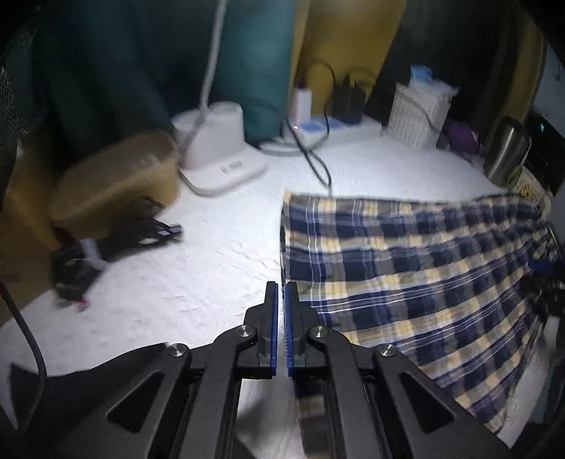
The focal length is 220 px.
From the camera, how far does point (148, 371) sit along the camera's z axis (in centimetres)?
5.1

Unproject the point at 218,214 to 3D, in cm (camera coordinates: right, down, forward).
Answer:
(-6.4, -2.1, 21.3)

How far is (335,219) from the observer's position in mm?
206

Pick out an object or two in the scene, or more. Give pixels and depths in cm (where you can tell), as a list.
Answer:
- charger cable (315,159)
- white-covered table (211,268): 17.4 cm

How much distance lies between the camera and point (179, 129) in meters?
0.201

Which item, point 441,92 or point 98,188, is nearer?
point 98,188

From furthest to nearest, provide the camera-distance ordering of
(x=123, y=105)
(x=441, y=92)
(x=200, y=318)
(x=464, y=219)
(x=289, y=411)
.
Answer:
(x=441, y=92) → (x=464, y=219) → (x=123, y=105) → (x=200, y=318) → (x=289, y=411)

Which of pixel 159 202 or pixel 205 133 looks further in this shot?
pixel 205 133

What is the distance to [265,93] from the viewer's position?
0.228 m

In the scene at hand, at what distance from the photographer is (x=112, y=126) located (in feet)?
0.604

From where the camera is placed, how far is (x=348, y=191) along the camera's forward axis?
247mm

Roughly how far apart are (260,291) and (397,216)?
16.1 centimetres

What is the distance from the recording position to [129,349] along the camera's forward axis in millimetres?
121

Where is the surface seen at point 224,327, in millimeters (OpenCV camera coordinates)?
(-42, 67, 144)

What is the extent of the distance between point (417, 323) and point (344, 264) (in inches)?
3.31

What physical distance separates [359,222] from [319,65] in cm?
25.1

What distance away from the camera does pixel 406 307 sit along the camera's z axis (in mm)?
154

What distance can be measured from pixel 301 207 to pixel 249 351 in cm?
15.5
